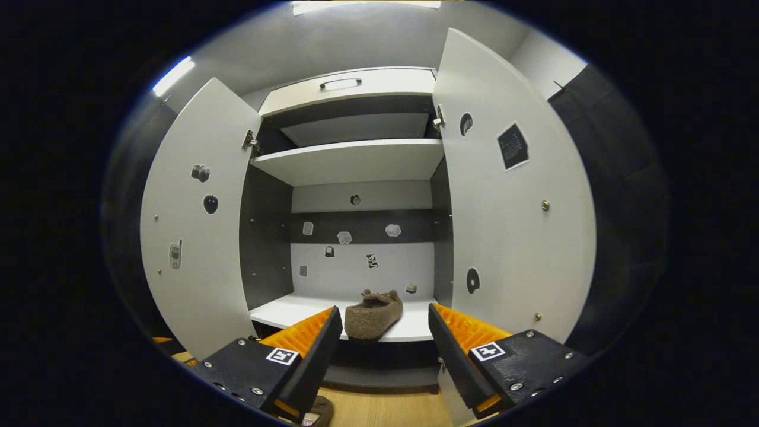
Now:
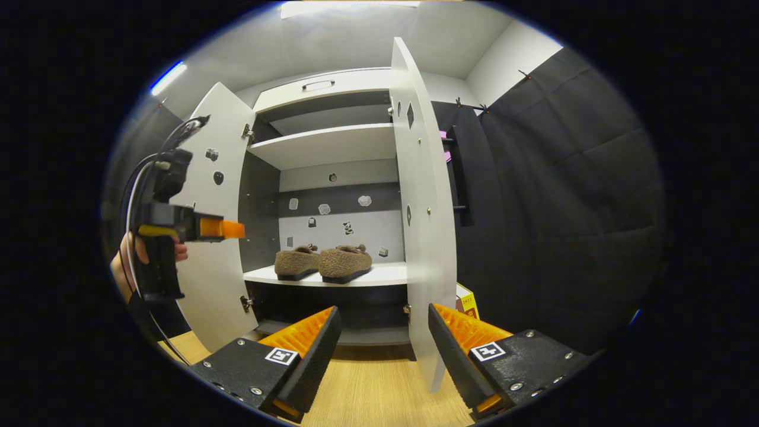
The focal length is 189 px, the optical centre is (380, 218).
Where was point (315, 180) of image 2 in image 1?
[334, 202]
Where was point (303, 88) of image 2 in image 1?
[322, 86]
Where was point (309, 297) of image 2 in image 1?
hidden
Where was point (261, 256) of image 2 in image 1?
[269, 289]
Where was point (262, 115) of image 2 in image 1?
[271, 119]
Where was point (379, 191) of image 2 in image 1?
[410, 220]
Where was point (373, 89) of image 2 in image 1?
[409, 92]
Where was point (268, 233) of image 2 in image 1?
[278, 261]
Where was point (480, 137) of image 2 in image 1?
hidden
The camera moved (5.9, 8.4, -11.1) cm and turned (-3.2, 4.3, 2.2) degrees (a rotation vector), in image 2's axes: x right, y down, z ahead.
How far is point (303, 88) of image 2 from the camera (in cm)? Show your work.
In image 1: (322, 86)
Lens distortion: too large to triangulate
Depth by eye ≈ 45.9 cm
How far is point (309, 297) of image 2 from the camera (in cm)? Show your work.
In image 1: hidden, so can't triangulate
Depth by eye ≈ 71.4 cm
